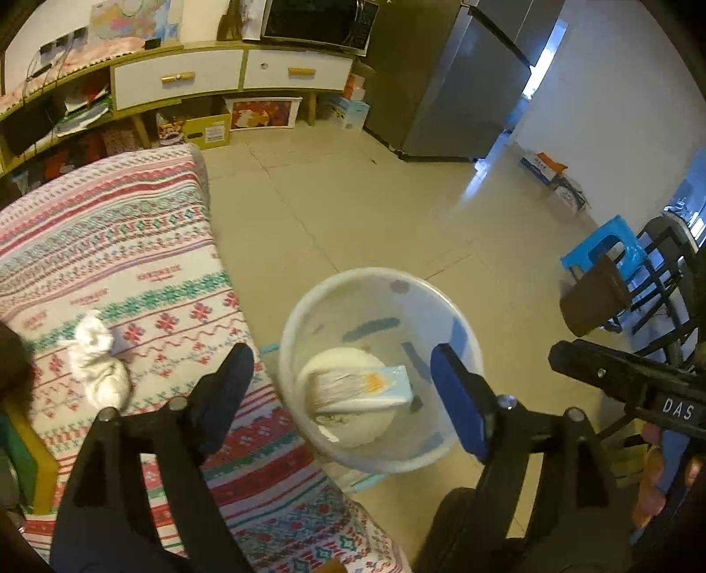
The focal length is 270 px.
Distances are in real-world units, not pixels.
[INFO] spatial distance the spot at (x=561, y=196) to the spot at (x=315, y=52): 2.605m.
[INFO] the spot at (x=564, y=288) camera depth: 0.973m.
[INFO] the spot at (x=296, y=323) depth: 0.218m.
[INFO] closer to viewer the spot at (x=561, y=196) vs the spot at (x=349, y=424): The spot at (x=349, y=424).
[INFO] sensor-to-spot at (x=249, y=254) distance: 0.628m.
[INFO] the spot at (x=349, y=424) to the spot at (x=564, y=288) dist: 1.259m.
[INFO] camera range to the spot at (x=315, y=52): 0.794m.
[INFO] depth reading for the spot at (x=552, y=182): 2.006m.
